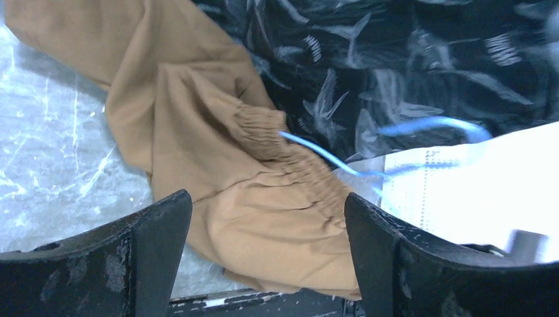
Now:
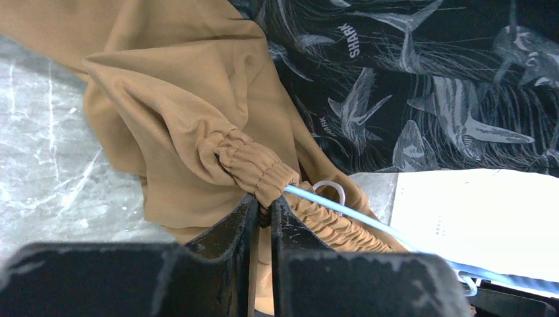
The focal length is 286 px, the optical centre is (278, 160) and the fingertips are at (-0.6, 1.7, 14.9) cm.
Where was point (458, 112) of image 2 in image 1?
[394, 98]
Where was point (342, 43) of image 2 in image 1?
[308, 51]
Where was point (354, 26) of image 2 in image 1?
[316, 36]
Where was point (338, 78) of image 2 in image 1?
[310, 83]
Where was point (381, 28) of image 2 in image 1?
[334, 37]
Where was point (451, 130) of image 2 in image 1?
[391, 112]
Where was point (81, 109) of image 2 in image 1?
[99, 113]
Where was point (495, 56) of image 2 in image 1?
[406, 50]
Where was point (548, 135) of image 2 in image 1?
[450, 106]
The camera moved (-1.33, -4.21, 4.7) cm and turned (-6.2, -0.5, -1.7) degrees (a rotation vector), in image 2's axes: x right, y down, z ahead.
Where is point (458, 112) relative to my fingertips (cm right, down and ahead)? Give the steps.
Match in image 1: (394, 98)
Lens distortion: small
Corrected for the turn = (394, 98) rotated by (6.2, 0.5, 1.7) degrees = (403, 68)
Disparity in x = 403 − 458 = -55 px
Pixels from centre = 403 − 278 = 125 px
Depth = (focal length × move right − pixels from centre × move ahead) ÷ disparity = (286 × (-1.33) − 125 × 4.7) ÷ (-55) = (-380.38 − 587.5) ÷ (-55) = -967.88 ÷ (-55) = 17.6 cm
Right of the camera = (x − centre x) × depth ÷ focal length = (458 − 278) × 17.6 ÷ 286 = 11.1 cm
Down from the camera = (y − centre y) × depth ÷ focal length = (112 − 160) × 17.6 ÷ 286 = -3.0 cm
Offset = (right, down, depth) − fingertips = (11.1, -3.0, 17.6) − (-0.6, 1.7, 14.9) = (11.7, -4.7, 2.7) cm
Between the fingers? no
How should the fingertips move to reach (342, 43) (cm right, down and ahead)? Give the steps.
Match in image 1: (308, 51)
Lens distortion: small
Corrected for the turn = (308, 51) rotated by (6.2, 0.5, 1.7) degrees = (316, 15)
Disparity in y = 15 − 43 = -28 px
Pixels from centre = 15 − 160 = -145 px
Depth = (focal length × move down − pixels from centre × move ahead) ÷ disparity = (286 × (-4.21) − (-145) × 4.7) ÷ (-28) = (-1204.06 − (-681.5)) ÷ (-28) = -522.56 ÷ (-28) = 18.7 cm
Right of the camera = (x − centre x) × depth ÷ focal length = (342 − 278) × 18.7 ÷ 286 = 4.2 cm
Down from the camera = (y − centre y) × depth ÷ focal length = (43 − 160) × 18.7 ÷ 286 = -7.7 cm
Offset = (right, down, depth) − fingertips = (4.2, -7.7, 18.7) − (-0.6, 1.7, 14.9) = (4.8, -9.4, 3.8) cm
Between the fingers? no
